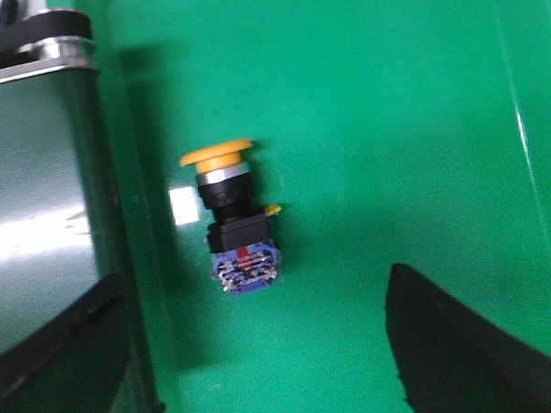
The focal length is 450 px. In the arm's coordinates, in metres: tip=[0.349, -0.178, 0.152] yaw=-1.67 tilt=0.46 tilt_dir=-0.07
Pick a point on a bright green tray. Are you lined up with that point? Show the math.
Bright green tray: at (389, 92)
Going straight down, the gripper lands at: (264, 267)
Error right in the image ≈ 0.074 m
Error up in the image ≈ 0.094 m
Image right, in the arm's axes = (cos(yaw), sin(yaw)) = (cos(-1.67), sin(-1.67)) = (-0.099, -0.995)
Image up, in the arm's axes = (-sin(yaw), cos(yaw)) = (0.995, -0.099)
Move = error right * image right + error up * image up = 0.074 * (-0.099, -0.995) + 0.094 * (0.995, -0.099) = (0.086, -0.083) m
Target = tip + move = (0.349, -0.178) + (0.086, -0.083) = (0.435, -0.261) m
Length of the move = sqrt(0.086^2 + (-0.083)^2) = 0.120 m
Lined up (within 0.02 m)? 0.120 >= 0.02, so no
